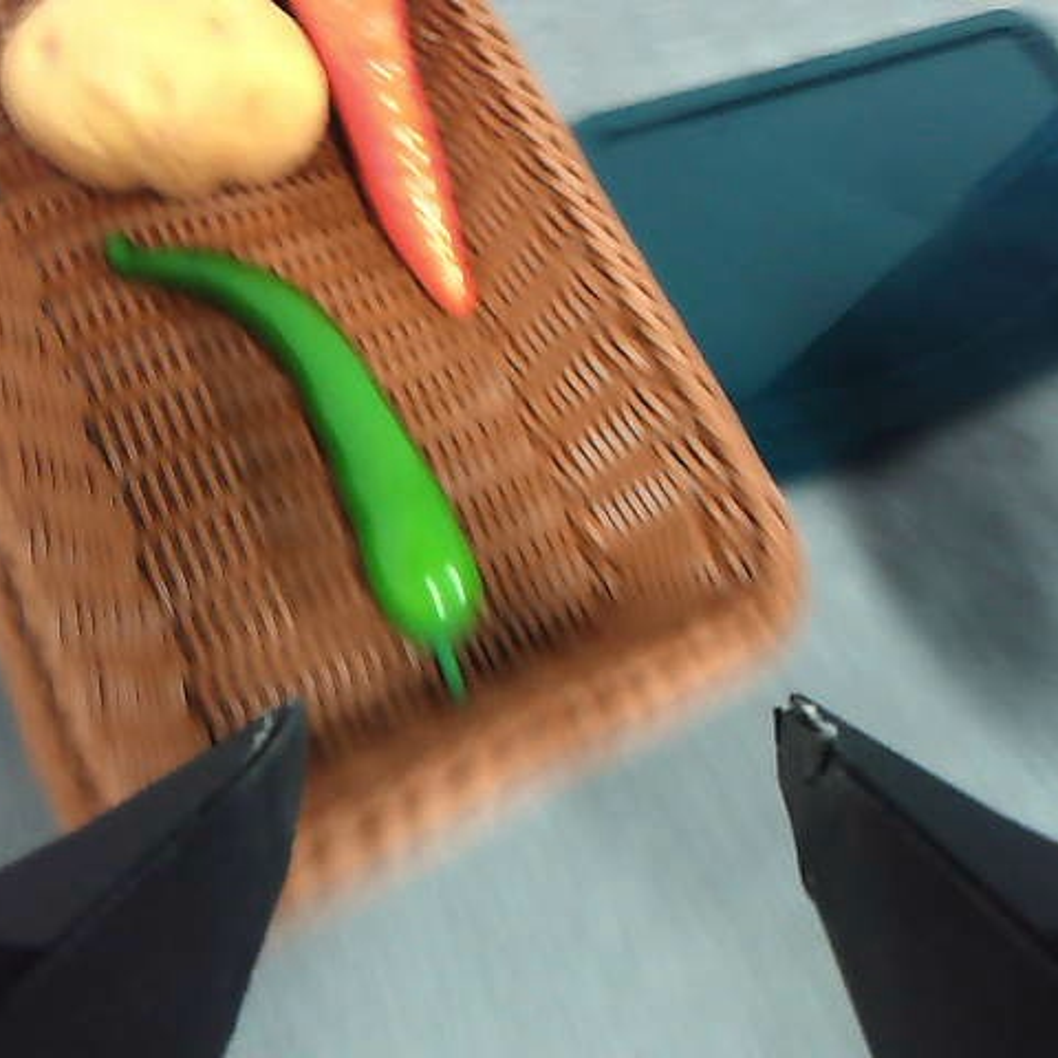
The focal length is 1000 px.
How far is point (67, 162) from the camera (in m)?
0.302
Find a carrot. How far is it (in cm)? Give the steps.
Location: (395, 131)
Edge pixels: (357, 167), (439, 134)
Apparent span = √((439 − 357)² + (167 − 134)²) = 88 px
Real span ≈ 2.8 cm
Depth = focal length × real span / apparent span = 1000 × 2.8 / 88 = 31.8 cm
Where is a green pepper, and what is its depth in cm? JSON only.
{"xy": [364, 450], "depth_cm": 28.6}
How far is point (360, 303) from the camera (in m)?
0.335
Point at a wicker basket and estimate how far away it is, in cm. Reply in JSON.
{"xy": [684, 516], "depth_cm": 29.6}
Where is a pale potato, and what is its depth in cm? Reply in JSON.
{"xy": [168, 91], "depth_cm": 28.8}
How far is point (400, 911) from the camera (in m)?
0.282
